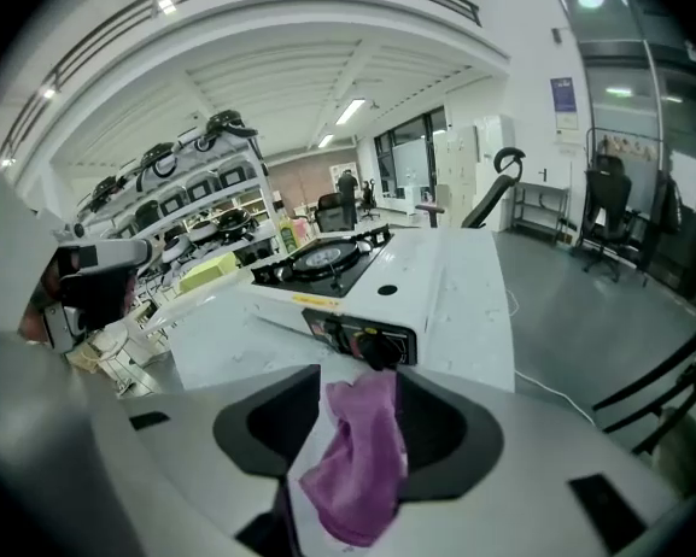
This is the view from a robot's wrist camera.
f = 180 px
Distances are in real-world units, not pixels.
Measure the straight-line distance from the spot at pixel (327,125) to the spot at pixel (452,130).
2.90 m
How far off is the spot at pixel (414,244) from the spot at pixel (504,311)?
0.18 m
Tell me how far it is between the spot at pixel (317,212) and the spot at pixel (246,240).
1.03 m
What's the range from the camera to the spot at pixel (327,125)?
3.61 m
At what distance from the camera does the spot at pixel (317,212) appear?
2.15 m
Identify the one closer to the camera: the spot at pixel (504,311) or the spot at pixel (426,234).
the spot at pixel (504,311)
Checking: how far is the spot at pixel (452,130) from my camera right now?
2.18 m
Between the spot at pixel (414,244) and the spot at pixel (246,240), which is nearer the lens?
the spot at pixel (414,244)
